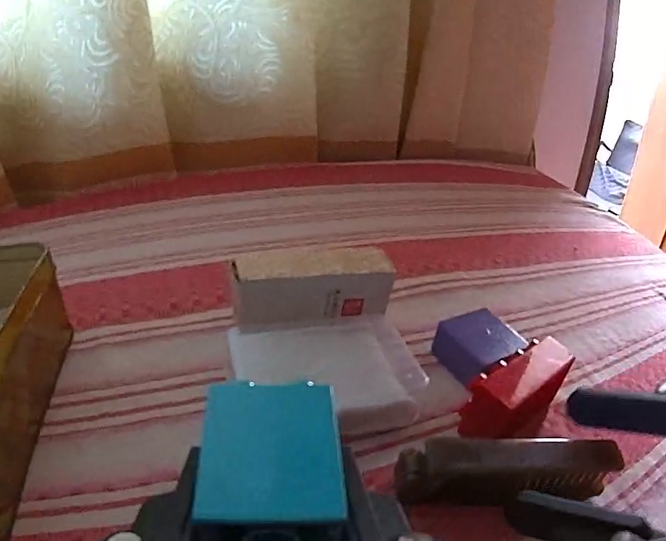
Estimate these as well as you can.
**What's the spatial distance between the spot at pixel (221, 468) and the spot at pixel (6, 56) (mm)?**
Around 417 millimeters, point to point.

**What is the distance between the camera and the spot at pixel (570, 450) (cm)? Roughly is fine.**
I'd say 15 centimeters.

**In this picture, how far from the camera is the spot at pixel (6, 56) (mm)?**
Close to 289 millimeters.

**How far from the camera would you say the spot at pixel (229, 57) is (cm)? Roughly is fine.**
About 38 centimeters from the camera.

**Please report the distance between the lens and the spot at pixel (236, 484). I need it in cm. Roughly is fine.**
I'd estimate 8 centimeters.

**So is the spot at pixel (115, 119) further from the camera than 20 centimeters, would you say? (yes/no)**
Yes.

